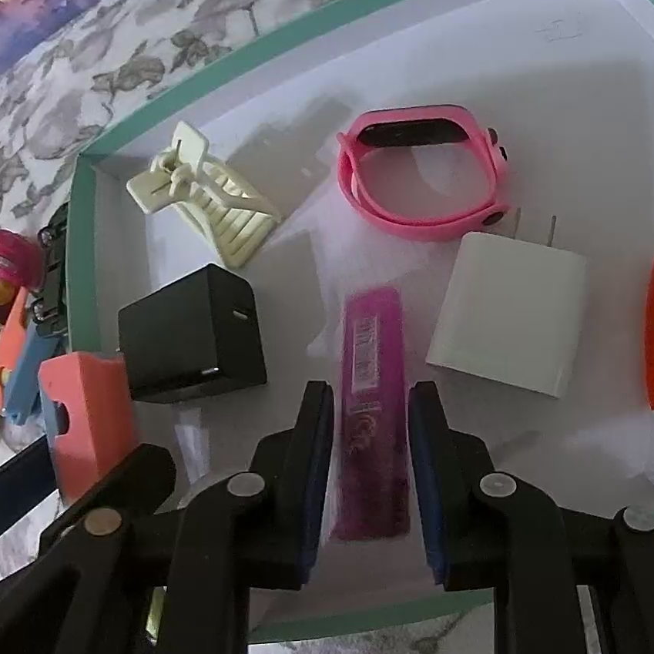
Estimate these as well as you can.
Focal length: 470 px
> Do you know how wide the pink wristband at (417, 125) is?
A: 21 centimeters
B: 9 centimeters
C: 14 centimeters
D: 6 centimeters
D
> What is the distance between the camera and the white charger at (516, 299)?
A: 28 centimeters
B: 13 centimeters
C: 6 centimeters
B
